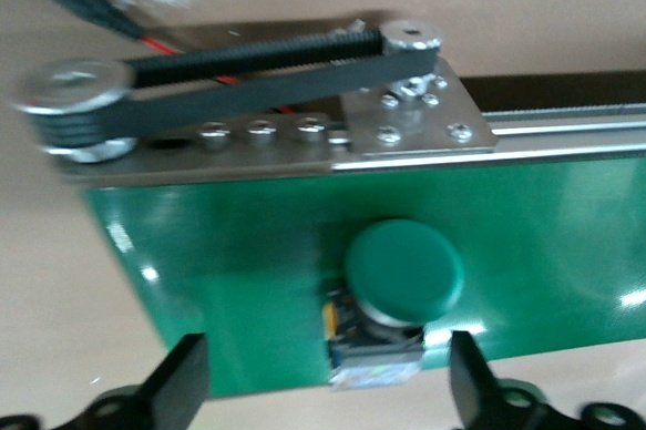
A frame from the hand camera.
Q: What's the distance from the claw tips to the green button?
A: 4.3 cm
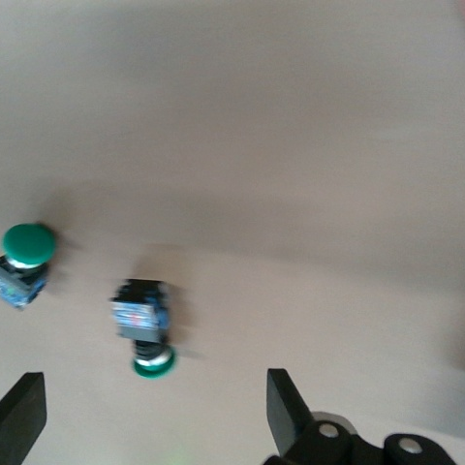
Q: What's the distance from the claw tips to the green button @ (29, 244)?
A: 17.1 cm
